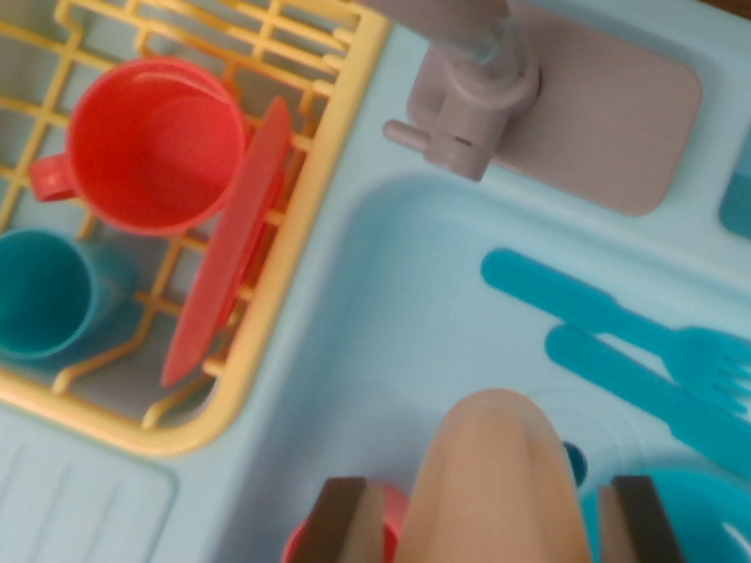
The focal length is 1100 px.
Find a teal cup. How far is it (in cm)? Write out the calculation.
Position in the image: (42, 290)
Edges: (49, 232), (49, 355)
Size in the image = 355 − 232 = 123 px
True size ≈ 4.0 cm
Depth = focal length × true size / size in the image = 1100 × 4.0 / 123 = 35.8 cm
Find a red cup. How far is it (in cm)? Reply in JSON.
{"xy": [154, 151], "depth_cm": 40.7}
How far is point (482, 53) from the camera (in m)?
0.230
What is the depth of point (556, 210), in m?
0.350
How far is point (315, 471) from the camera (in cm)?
40.2
